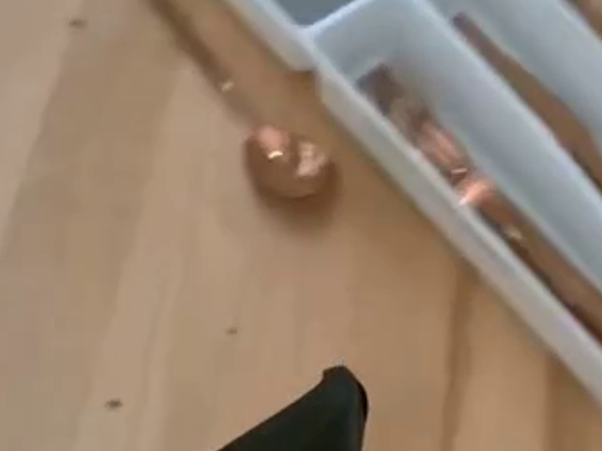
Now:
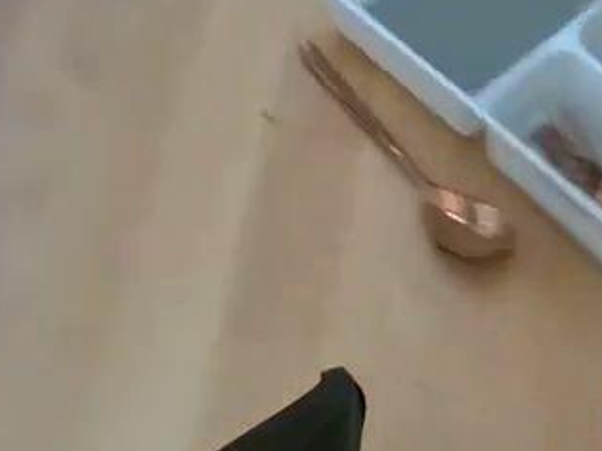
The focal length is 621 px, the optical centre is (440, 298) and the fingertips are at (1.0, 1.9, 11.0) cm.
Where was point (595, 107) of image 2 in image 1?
[430, 59]
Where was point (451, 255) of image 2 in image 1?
[271, 195]
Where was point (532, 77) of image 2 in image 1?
[367, 17]
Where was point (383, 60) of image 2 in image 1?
out of view
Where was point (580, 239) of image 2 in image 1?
[403, 190]
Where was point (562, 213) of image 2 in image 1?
[390, 163]
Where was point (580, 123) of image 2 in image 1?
[412, 71]
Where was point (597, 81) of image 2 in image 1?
[435, 33]
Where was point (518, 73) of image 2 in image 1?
[354, 11]
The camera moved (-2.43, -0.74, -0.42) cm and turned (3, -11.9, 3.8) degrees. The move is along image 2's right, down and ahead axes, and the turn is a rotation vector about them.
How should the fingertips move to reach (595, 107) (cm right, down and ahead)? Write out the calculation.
In image 1: (430, 59)
Lens distortion: small
Without the rotation = (430, 59) rotated by (-3, 11.9, -3.8) degrees = (544, 89)
Disparity in x = 544 - 595 = -51 px
Pixels from centre = 544 - 440 = 104 px
Depth = (focal length · move right - pixels from centre · move ahead) / disparity = (621 · (-2.43) - 104 · (-0.42)) / (-51) = (-1509.03 - (-43.68)) / (-51) = -1465.35 / (-51) = 28.7 cm
Right of the camera = (x - centre x) · depth / focal length = (595 - 440) · 28.7 / 621 = 7.2 cm
Down from the camera = (y - centre y) · depth / focal length = (107 - 298) · 28.7 / 621 = -8.8 cm
Offset = (right, down, depth) - fingertips = (7.2, -8.8, 28.7) - (1.0, 1.9, 11.0) = (6.2, -10.7, 17.7) cm
Is that point where the fingertips would close? no
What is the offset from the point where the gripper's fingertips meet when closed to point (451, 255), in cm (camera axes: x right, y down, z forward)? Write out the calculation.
In image 1: (271, 195)
Lens distortion: small
Without the rotation = (271, 195) rotated by (-3, 11.9, -3.8) degrees = (399, 238)
Disparity in x = 399 - 451 = -52 px
Pixels from centre = 399 - 440 = -41 px
Depth = (focal length · move right - pixels from centre · move ahead) / disparity = (621 · (-2.43) - (-41) · (-0.42)) / (-52) = (-1509.03 - 17.22) / (-52) = -1526.25 / (-52) = 29.4 cm
Right of the camera = (x - centre x) · depth / focal length = (451 - 440) · 29.4 / 621 = 0.5 cm
Down from the camera = (y - centre y) · depth / focal length = (255 - 298) · 29.4 / 621 = -2.0 cm
Offset = (right, down, depth) - fingertips = (0.5, -2.0, 29.4) - (1.0, 1.9, 11.0) = (-0.5, -3.9, 18.4) cm
Is that point where the fingertips would close? no
